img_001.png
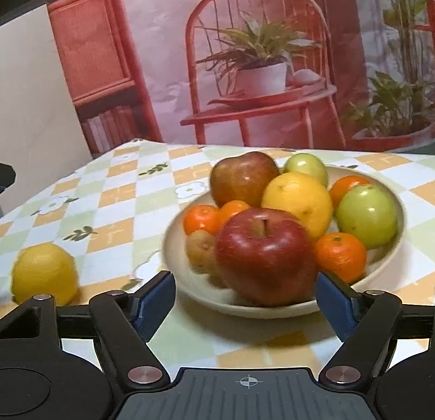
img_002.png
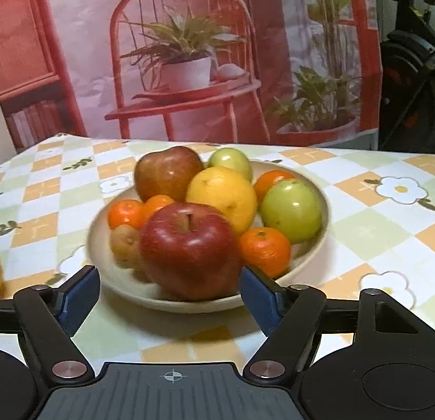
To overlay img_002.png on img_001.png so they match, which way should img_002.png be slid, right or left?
right

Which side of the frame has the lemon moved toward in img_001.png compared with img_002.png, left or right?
right

